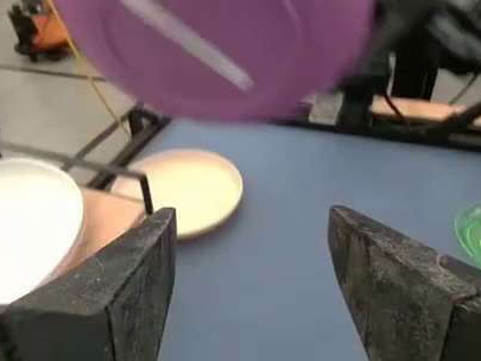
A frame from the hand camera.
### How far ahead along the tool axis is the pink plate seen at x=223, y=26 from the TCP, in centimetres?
I'd say 13.9 cm.

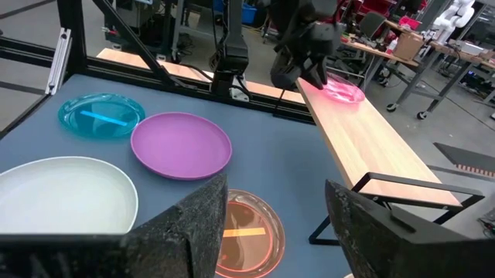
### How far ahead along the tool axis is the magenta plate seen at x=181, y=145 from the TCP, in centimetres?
I'd say 37.7 cm.

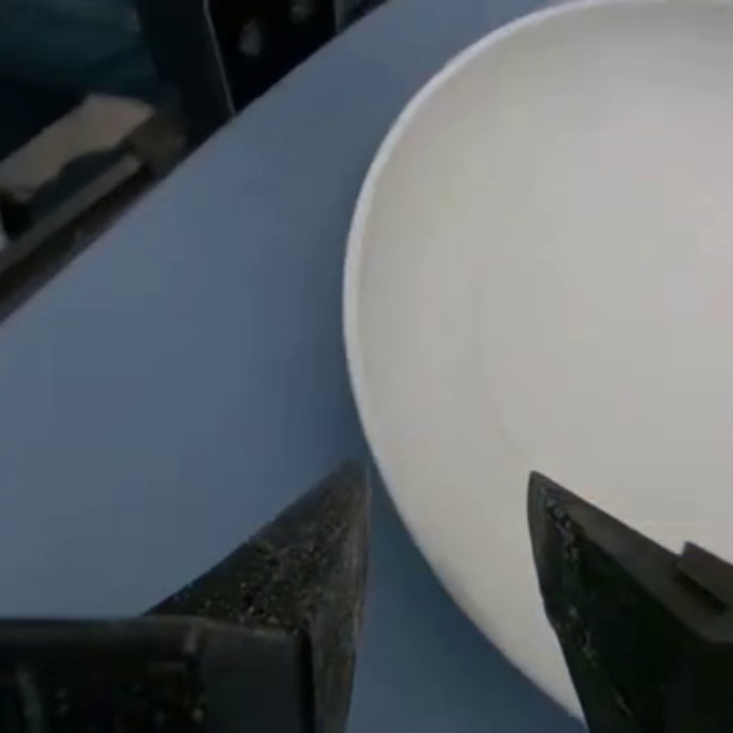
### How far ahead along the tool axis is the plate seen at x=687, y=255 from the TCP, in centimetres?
I'd say 7.5 cm.

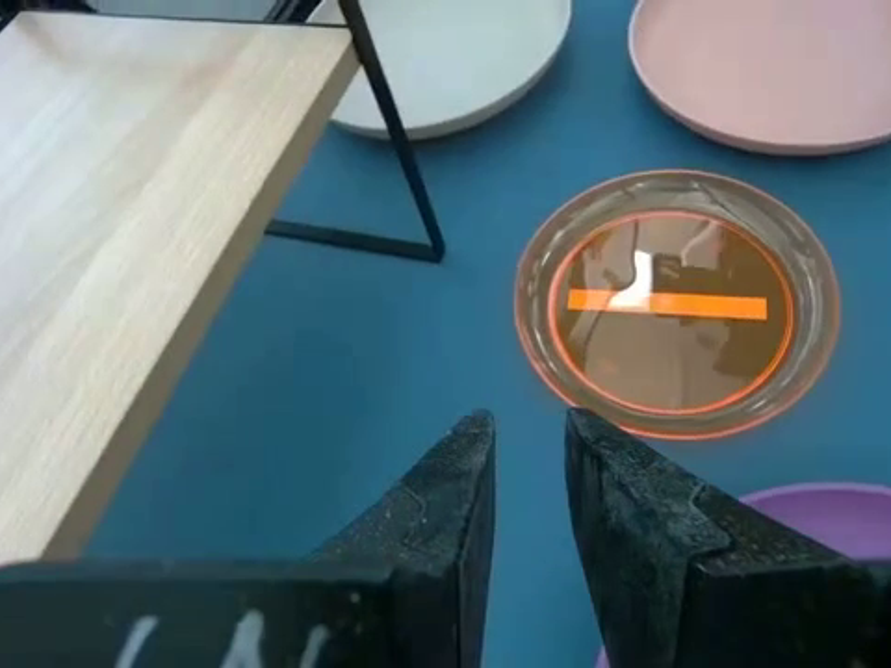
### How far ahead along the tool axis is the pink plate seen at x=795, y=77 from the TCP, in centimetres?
I'd say 30.0 cm.

